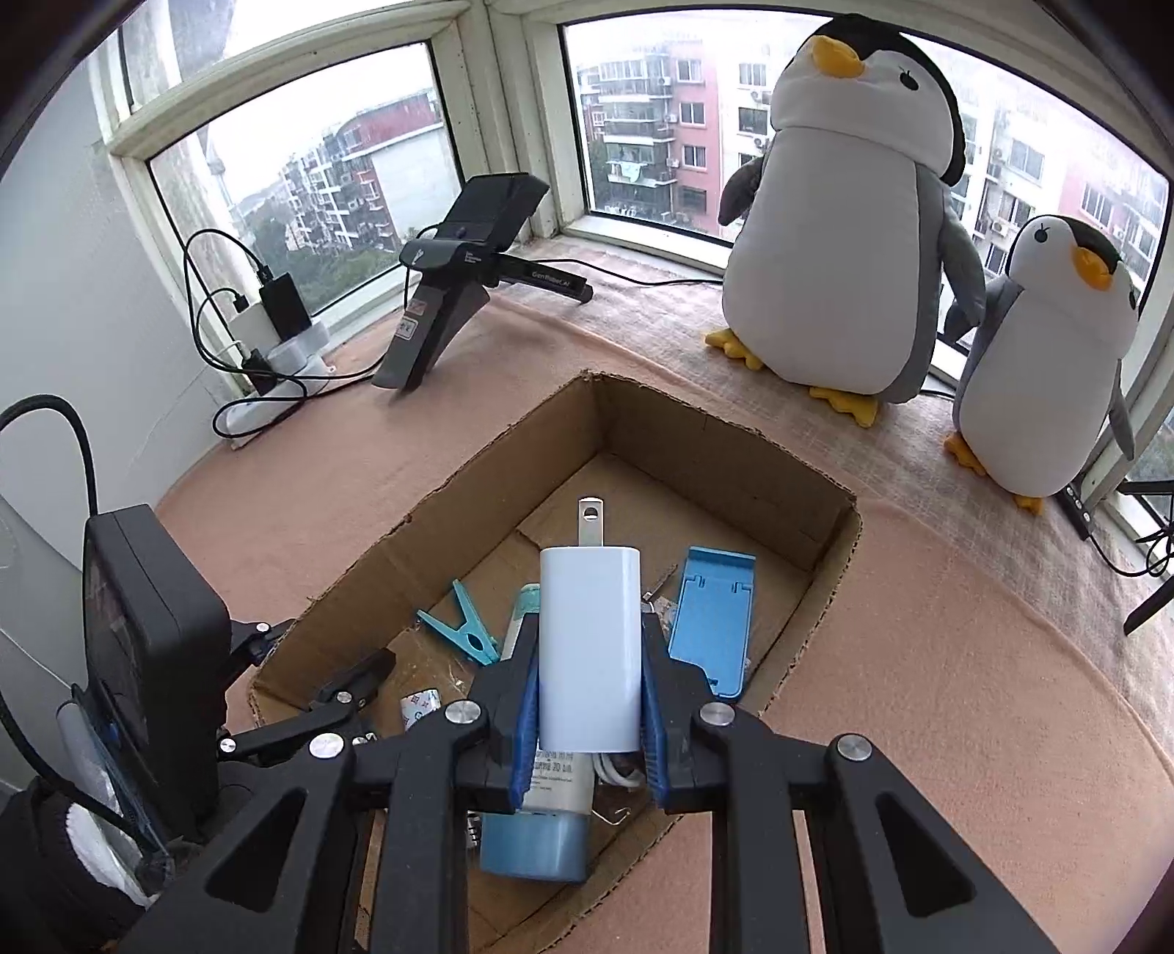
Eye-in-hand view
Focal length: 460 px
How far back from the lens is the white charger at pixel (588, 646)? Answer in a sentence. The z-distance from the camera to the white charger at pixel (588, 646) is 9.7 cm.
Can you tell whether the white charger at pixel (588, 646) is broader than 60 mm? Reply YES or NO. NO
